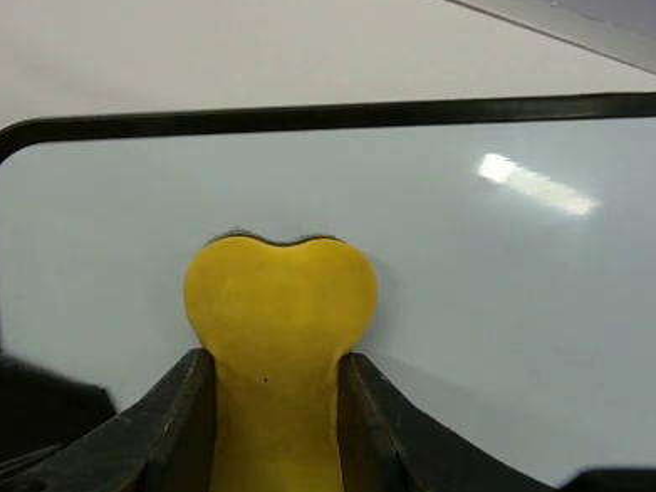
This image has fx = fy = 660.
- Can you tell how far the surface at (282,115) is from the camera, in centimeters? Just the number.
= 14.0
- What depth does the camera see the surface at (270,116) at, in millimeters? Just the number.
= 139
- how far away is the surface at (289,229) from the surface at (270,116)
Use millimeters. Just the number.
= 24
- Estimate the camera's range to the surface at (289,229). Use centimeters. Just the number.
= 14.5
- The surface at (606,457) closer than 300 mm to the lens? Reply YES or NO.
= YES
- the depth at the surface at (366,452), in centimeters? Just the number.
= 9.0
